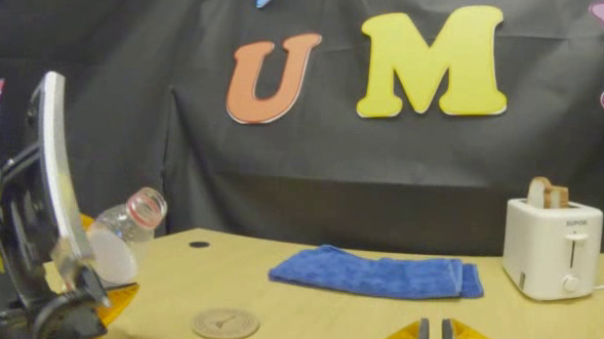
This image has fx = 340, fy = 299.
Input: Report the depth value at the blue cloth located at [374, 276]. Measure in millimetres.
Output: 546mm
Input: Does the white toaster located at [552, 250] appear closer to the camera than the spot at [423, 165] in this picture? (Y/N)
Output: Y
Input: How far does the camera sit from the coaster located at [225, 324], in millimetres?
Output: 395mm
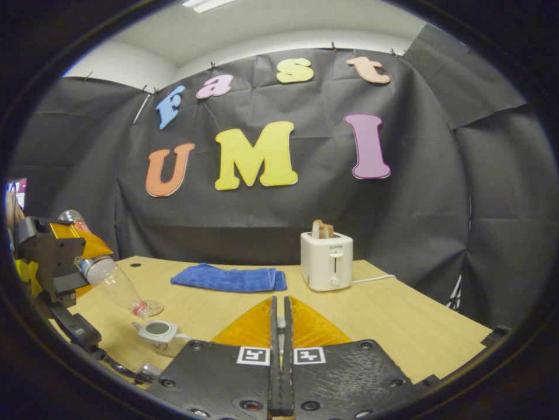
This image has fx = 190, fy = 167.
Input: Report the depth value at the folded blue cloth located at [228, 278]. Measure in millimetres.
Output: 550mm
Input: Does the white toaster located at [326, 261] appear closer to the camera than the wooden table located at [403, 326] in this picture? (Y/N)
Output: N
Input: How far does the camera sit from the spot at [223, 167], in millimetres?
Output: 801mm
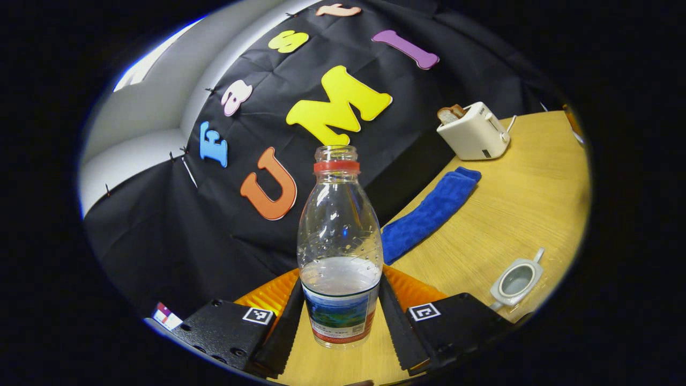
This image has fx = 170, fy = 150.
Input: Report the depth value at the spot at [241, 158]. Measure in millimetres.
Output: 676mm
Input: Does the spot at [375, 146] appear closer to the camera than the toaster located at [474, 131] in this picture? (Y/N)
Output: N
Input: How far does the camera sit from the spot at [310, 268], in millimetres?
Output: 95mm
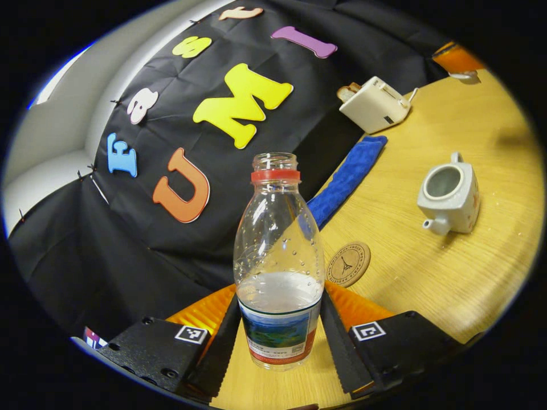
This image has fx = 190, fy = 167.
Input: Report the depth value at the round coaster located at [348, 263]. Measure in millimetres.
Output: 234mm
Input: Does the spot at [203, 129] appear closer to the camera than the spot at [296, 229] in this picture? (Y/N)
Output: N
Input: How far does the camera sit from the spot at [263, 98], in millimetres?
Output: 536mm
